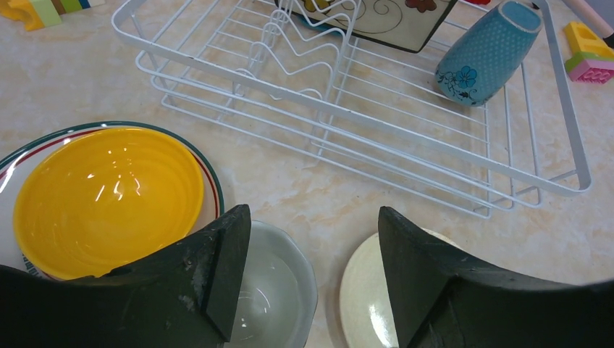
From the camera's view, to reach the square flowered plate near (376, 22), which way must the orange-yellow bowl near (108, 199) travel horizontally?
right
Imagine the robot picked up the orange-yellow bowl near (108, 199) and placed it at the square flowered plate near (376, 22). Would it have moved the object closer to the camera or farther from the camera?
farther
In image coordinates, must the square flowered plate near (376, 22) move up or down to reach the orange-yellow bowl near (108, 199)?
down
